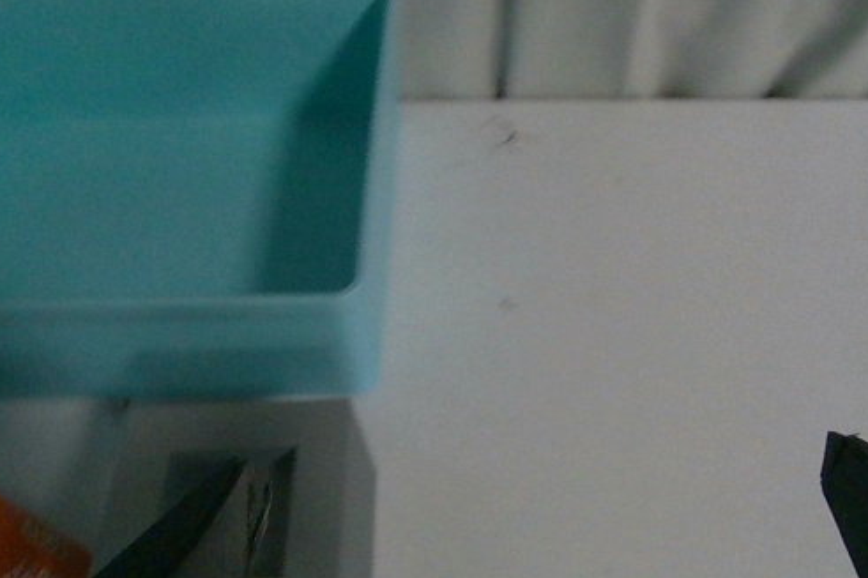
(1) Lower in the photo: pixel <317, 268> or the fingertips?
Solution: The fingertips.
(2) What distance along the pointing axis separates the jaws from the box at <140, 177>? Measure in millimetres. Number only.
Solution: 367
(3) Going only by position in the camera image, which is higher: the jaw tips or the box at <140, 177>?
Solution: The box at <140, 177>.
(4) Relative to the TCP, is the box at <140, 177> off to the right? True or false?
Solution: False.
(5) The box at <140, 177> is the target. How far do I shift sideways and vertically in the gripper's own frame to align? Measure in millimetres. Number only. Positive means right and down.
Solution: [-216, 89]
